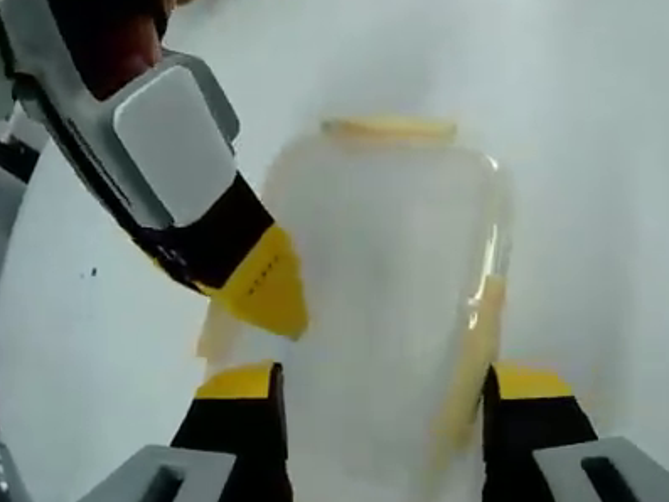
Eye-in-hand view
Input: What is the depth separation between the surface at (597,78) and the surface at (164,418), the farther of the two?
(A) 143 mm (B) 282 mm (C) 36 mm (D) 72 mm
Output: D
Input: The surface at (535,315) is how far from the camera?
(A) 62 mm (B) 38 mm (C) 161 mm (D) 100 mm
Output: C
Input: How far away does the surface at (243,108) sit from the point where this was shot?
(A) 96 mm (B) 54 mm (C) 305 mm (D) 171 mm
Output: C
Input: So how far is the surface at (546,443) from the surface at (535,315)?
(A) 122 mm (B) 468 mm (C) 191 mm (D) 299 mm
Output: A
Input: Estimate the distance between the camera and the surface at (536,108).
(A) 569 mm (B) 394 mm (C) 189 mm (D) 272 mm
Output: C
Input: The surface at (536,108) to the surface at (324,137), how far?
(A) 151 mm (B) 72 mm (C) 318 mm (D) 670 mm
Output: A
